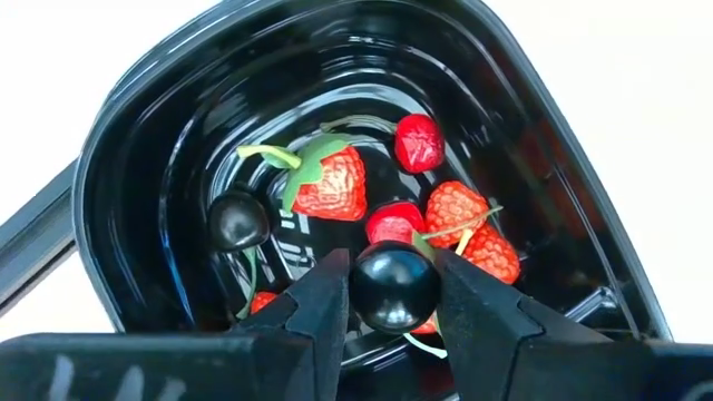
Which is more close to camera, pixel (280, 124) or the black tub seen at (133, 133)? Tell me briefly.
Answer:
The black tub seen at (133, 133), I think.
Can you tell how far pixel (242, 19) is from the camera in centimetres? Tell me briefly.
Answer:
10.1 cm from the camera.
I want to know how far pixel (182, 65) is from the camera. Use centimetres. Tell me briefly.
Answer:
Approximately 10.3 cm.
distance from camera to pixel (500, 286) in centimetres? Answer in a sentence.
Answer:
I'd say 7.8 cm.
What's the range from the camera to pixel (106, 216) in centimetres? Answer in a sentence.
Answer:
Its depth is about 11.3 cm.
